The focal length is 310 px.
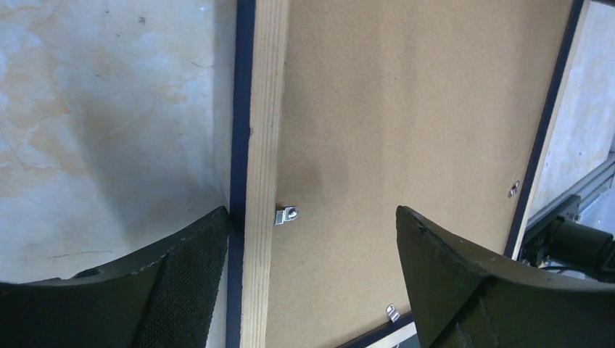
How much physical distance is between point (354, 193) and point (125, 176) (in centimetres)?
12.3

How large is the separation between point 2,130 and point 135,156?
38 mm

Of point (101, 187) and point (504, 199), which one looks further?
point (504, 199)

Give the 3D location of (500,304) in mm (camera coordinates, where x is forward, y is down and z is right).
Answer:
(66, 28, 40)

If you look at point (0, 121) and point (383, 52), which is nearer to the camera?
point (0, 121)

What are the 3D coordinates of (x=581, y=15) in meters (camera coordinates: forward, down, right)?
(0.308, -0.158, 0.267)

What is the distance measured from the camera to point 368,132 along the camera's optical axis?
0.617ft

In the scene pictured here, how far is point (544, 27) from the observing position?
11.08 inches

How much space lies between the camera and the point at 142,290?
0.07m

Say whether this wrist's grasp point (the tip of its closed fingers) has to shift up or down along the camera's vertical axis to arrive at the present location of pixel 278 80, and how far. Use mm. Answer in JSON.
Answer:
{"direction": "up", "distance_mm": 61}

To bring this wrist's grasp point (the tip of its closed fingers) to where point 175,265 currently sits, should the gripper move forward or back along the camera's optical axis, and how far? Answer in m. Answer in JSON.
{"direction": "back", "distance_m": 0.059}

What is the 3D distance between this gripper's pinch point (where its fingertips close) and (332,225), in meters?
0.04

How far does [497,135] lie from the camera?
28.1 centimetres

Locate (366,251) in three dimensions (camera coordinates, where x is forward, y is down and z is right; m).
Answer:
(0.217, 0.053, 0.037)

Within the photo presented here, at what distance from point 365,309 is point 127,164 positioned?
0.19m

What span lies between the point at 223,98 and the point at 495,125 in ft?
0.80

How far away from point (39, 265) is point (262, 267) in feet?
0.29

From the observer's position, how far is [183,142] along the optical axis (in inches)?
5.22

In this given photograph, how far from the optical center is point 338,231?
0.20m

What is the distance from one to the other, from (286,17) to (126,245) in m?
0.12

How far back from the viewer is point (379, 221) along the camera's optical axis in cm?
21.7

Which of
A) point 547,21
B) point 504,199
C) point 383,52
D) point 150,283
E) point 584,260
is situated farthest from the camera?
point 584,260

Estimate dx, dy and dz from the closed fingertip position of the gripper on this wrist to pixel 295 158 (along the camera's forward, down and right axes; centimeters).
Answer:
(1.4, -2.7, -0.9)

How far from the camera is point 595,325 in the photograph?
0.05 m

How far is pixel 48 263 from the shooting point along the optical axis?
11.6cm

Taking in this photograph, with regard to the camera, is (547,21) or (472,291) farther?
(547,21)

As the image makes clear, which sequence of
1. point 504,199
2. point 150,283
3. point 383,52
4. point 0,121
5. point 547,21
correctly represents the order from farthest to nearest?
point 504,199 → point 547,21 → point 383,52 → point 0,121 → point 150,283
